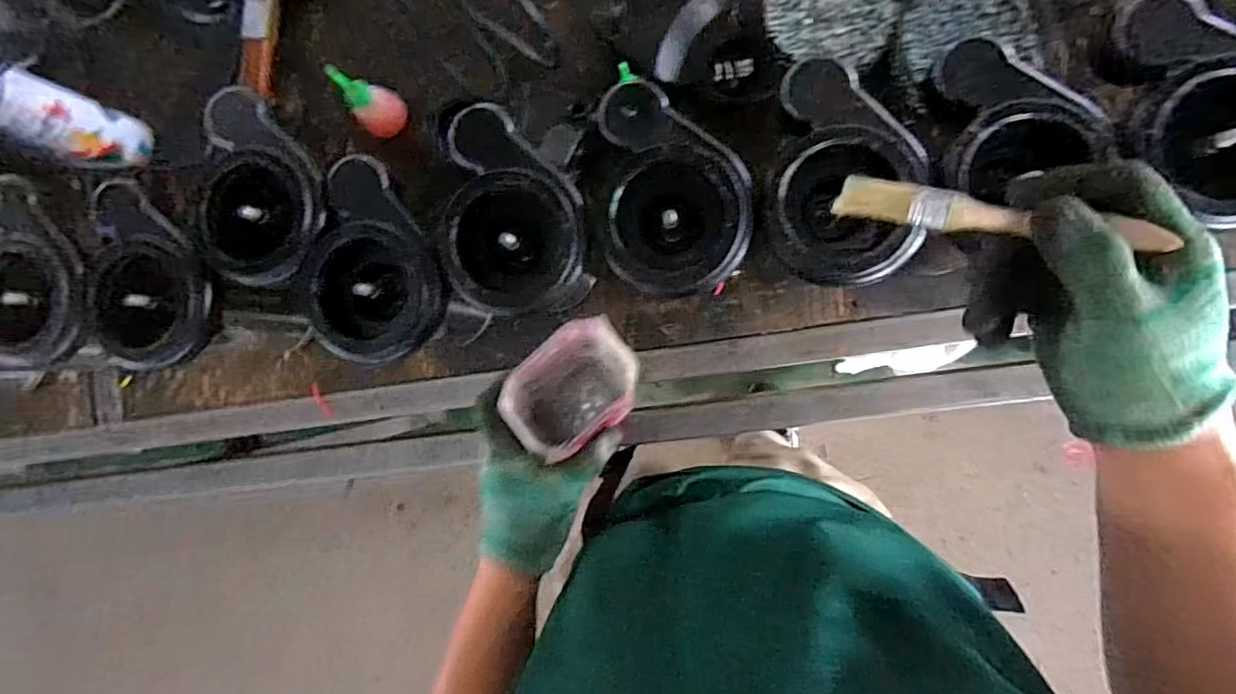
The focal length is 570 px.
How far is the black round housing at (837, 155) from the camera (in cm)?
42.9
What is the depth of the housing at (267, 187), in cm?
50.2
